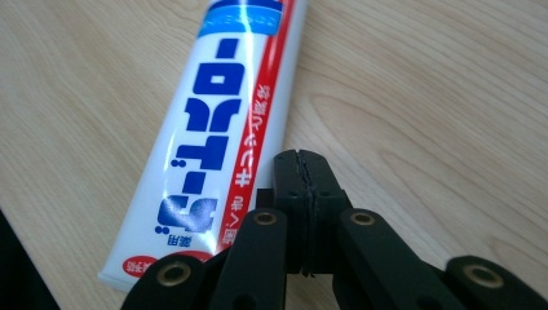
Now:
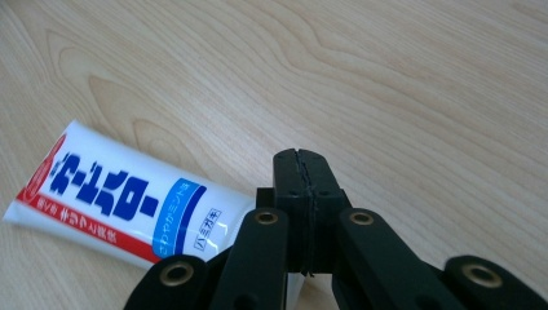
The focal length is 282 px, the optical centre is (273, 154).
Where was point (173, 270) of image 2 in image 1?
on the gripper
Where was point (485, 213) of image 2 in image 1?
[508, 34]
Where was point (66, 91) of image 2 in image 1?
out of view
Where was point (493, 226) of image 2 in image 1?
[515, 44]
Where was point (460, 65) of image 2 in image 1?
out of view
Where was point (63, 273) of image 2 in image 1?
[93, 100]
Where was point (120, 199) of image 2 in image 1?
moved
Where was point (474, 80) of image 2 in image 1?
out of view
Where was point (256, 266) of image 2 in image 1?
on the gripper
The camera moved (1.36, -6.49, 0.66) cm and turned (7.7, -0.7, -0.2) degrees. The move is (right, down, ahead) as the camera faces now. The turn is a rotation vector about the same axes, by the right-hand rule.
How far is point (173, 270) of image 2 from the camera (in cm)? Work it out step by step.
Same point in image 1: it moves with the camera, so can't triangulate
Depth ~ 5.7 cm
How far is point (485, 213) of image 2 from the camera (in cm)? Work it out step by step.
Same point in image 1: (508, 34)
Lens distortion: small
Corrected for the turn = (508, 34) rotated by (-7.7, 0.7, 0.2) degrees = (503, 76)
Parallax in y = 76 - 213 = -137 px
Pixels from centre = 76 - 154 = -78 px
Depth = (focal length * move down - pixels from centre * move ahead) / parallax = (282 * (-6.49) - (-78) * 0.66) / (-137) = (-1830.18 - (-51.48)) / (-137) = -1778.7 / (-137) = 13.0 cm
